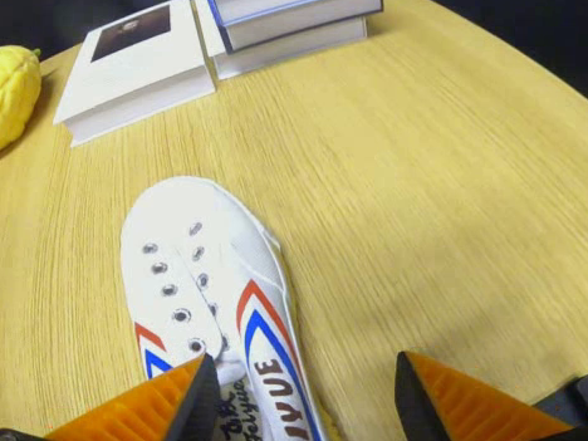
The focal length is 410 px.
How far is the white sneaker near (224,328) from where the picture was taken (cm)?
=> 18.0 cm
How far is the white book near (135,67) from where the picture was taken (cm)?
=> 38.6 cm
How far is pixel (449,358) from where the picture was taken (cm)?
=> 17.8 cm
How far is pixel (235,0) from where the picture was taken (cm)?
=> 30.7 cm
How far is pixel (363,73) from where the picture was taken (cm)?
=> 34.2 cm
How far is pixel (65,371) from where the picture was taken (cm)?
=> 22.1 cm
